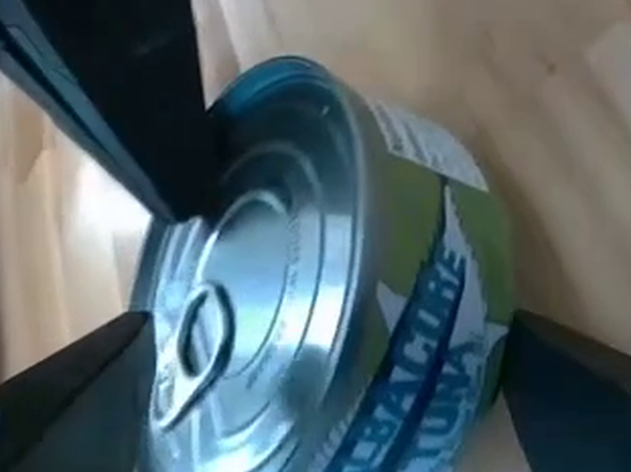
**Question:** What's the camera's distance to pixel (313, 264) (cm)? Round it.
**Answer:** Looks like 10 cm.

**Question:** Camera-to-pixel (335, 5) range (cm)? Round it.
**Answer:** Maybe 16 cm.

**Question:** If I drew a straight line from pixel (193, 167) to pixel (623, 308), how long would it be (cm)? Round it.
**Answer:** ~8 cm

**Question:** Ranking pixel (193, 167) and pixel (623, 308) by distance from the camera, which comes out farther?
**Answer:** Looks like pixel (193, 167).

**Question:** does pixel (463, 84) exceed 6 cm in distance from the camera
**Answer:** Yes.

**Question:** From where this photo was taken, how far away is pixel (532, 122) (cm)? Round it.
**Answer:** That's 12 cm.

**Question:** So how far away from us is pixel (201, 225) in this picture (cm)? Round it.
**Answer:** 13 cm from the camera.

